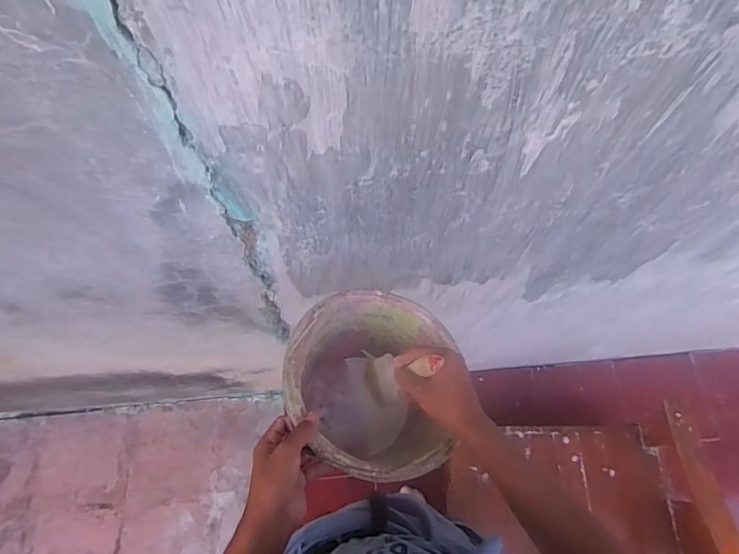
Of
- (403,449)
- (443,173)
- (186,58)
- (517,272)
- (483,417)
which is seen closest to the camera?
(186,58)

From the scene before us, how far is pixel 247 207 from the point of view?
641 millimetres

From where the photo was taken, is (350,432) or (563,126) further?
(350,432)

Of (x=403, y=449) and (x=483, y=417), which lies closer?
(x=483, y=417)

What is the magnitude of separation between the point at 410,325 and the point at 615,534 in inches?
39.36

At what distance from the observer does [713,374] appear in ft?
5.295

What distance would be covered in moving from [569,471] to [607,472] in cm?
10.0

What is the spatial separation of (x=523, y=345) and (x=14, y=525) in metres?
1.775

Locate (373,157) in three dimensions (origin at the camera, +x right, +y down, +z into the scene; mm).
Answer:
(5, -149, 573)

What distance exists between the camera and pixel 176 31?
0.401 metres

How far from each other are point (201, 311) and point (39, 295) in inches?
10.90

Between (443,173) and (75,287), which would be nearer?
(443,173)

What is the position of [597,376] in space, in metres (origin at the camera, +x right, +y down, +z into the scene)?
(0.831, 0.363, 1.660)

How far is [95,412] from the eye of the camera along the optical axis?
1.648 meters

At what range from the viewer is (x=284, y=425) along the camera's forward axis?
22.04 inches

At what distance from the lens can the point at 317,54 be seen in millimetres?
431

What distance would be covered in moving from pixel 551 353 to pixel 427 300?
724 mm

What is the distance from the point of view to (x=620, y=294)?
1073 millimetres

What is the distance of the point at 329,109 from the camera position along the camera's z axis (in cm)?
49.5

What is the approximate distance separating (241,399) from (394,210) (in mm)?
1191

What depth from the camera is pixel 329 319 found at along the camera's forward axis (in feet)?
2.184

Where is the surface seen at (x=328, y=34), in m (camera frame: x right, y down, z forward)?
(-0.037, -0.220, 0.414)

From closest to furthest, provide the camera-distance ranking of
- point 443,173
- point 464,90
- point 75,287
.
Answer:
1. point 464,90
2. point 443,173
3. point 75,287
